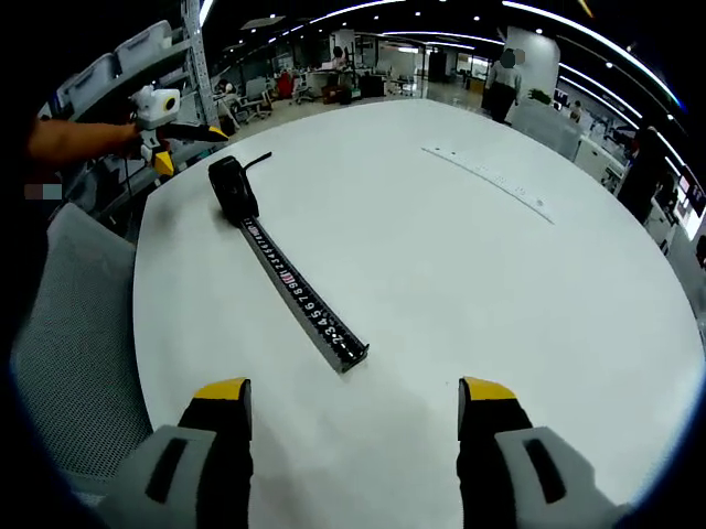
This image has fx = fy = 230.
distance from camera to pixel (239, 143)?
The camera is 52.3 cm from pixel (239, 143).

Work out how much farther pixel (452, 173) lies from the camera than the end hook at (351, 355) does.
Roughly 18.6 cm.

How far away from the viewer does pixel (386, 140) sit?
Depth: 44.5 cm.

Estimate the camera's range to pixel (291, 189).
The depth is 33.0 cm.

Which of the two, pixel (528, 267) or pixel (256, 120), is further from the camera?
Probably pixel (256, 120).

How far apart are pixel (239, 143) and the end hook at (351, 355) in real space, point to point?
About 64.5 cm apart.

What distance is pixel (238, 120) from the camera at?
Roughly 322.1 cm.

